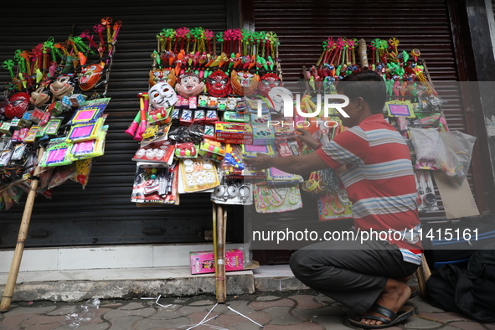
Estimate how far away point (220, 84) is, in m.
3.260
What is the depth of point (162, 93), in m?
3.037
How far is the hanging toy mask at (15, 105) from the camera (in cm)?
324.6
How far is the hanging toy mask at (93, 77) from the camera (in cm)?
331.4
